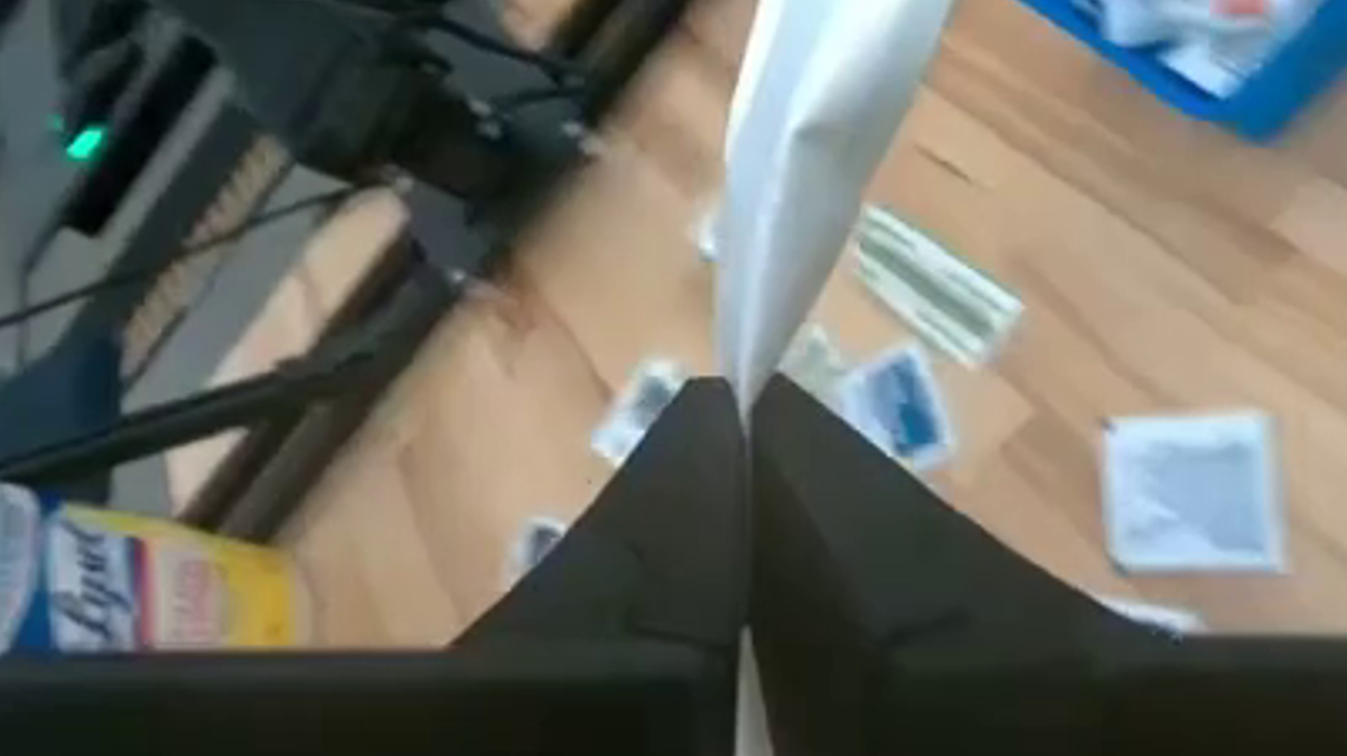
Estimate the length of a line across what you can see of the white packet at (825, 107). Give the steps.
Actual size ≈ 1.6 cm
Edges: (740, 74), (896, 135)
Apparent size = √((896 − 740)² + (135 − 74)²) = 168 px
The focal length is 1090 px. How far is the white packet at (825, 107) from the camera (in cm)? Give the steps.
Depth = focal length × actual size / apparent size = 1090 × 1.6 / 168 = 10.4 cm
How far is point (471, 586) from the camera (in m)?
0.542
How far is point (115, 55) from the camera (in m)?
1.033
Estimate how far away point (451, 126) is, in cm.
58.9
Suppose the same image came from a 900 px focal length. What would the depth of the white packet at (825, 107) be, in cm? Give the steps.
Depth = focal length × actual size / apparent size = 900 × 1.6 / 168 = 8.6 cm
